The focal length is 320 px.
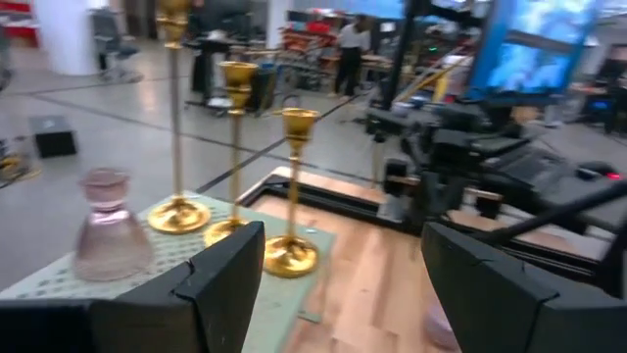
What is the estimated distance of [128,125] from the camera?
3.525 m

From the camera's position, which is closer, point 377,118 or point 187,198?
point 187,198

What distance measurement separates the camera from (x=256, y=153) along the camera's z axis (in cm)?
327.9

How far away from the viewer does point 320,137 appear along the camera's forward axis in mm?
4013

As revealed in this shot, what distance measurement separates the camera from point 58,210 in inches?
78.56

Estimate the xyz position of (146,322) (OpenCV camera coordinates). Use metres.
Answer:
(-0.024, 0.020, 0.045)

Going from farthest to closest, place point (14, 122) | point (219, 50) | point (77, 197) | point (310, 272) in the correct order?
1. point (219, 50)
2. point (14, 122)
3. point (77, 197)
4. point (310, 272)

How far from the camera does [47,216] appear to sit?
6.339 feet

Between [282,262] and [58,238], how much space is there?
6.686 ft

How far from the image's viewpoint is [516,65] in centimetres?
95.2

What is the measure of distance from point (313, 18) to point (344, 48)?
66.1 centimetres

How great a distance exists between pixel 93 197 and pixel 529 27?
1.118 m

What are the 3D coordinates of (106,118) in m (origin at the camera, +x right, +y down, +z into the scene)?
(-2.410, -0.704, 3.606)

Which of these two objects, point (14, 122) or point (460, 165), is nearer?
point (460, 165)

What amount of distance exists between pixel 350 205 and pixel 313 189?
10.4 centimetres

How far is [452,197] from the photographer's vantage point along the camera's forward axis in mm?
479

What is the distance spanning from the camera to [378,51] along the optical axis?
15.387 ft

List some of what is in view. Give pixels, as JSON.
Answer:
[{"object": "candlesticks", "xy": [290, 186]}]
